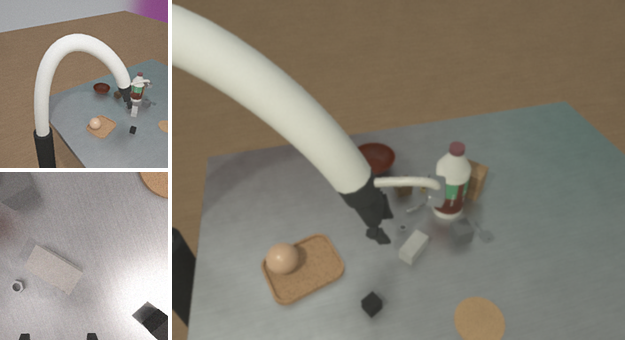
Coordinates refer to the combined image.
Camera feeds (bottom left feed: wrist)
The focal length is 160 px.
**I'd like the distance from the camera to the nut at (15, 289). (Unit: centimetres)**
About 19.3 centimetres.

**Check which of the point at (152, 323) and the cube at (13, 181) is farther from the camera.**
The more distant is the point at (152, 323).

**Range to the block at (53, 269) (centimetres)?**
Close to 16.9 centimetres.

